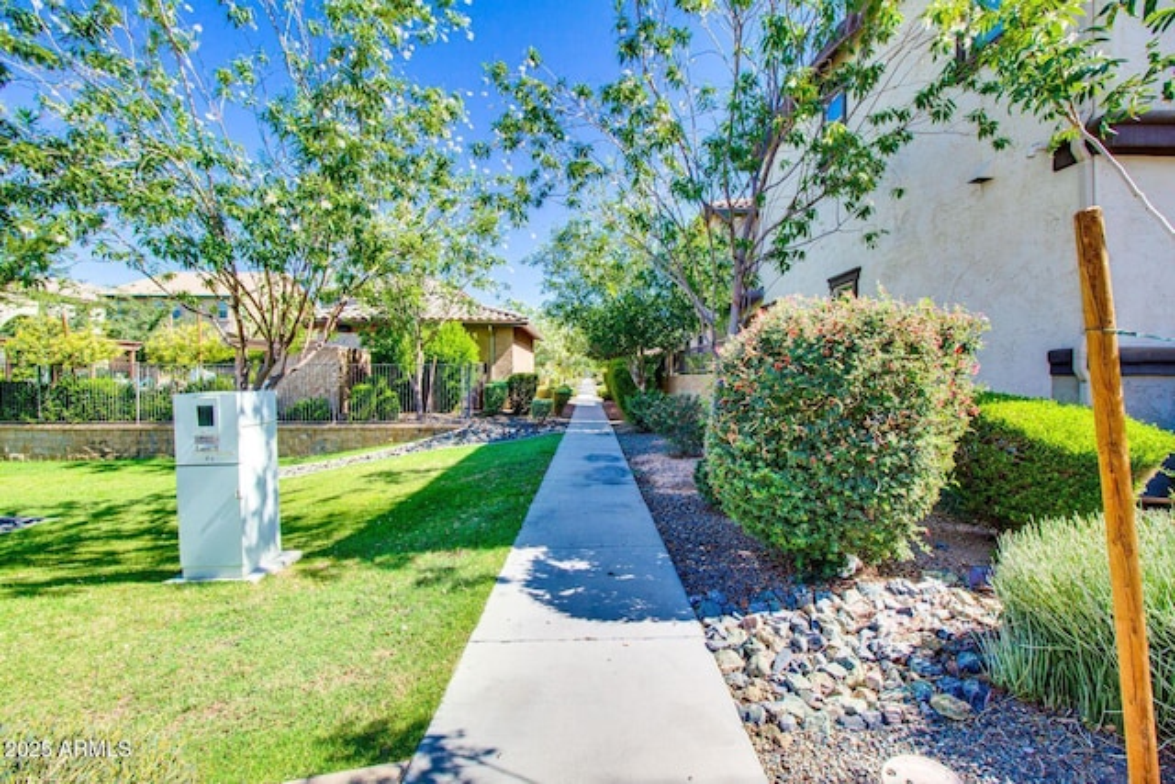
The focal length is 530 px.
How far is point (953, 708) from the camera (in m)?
2.815
